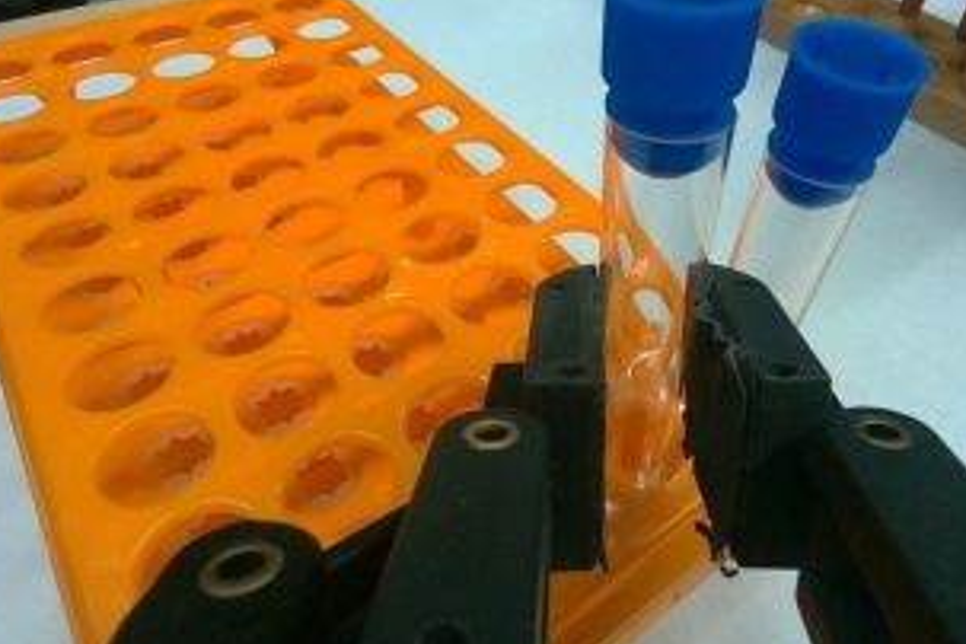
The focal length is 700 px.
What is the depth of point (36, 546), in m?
0.154
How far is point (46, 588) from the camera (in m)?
0.148
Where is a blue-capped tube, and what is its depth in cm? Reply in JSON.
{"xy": [859, 71], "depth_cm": 8.2}
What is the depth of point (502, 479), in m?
0.064
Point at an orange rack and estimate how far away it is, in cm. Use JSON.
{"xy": [269, 231], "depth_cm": 15.9}
